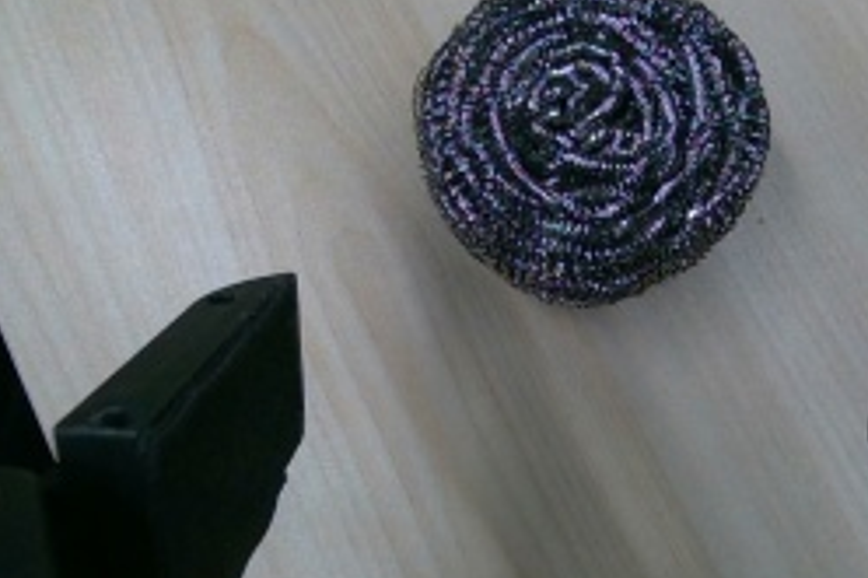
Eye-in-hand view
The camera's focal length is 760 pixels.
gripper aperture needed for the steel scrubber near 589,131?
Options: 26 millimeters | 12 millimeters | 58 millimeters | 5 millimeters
58 millimeters
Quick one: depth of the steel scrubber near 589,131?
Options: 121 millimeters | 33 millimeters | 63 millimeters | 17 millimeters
121 millimeters
